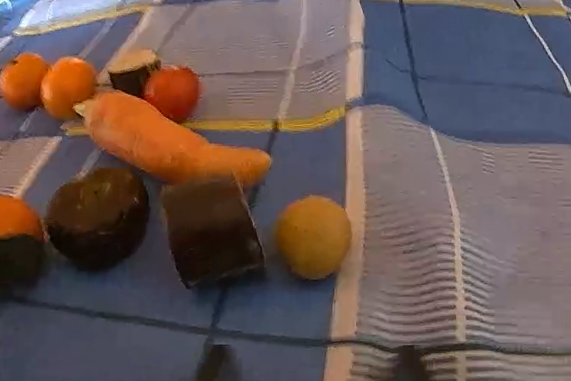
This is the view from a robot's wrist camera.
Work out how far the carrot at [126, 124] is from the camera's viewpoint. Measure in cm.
17.8 centimetres
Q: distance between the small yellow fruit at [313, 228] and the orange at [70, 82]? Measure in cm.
17.8 centimetres
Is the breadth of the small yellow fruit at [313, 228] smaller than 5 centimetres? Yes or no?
yes
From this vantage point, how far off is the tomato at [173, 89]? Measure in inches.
7.9 inches
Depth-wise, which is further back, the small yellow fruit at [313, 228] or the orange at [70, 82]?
the orange
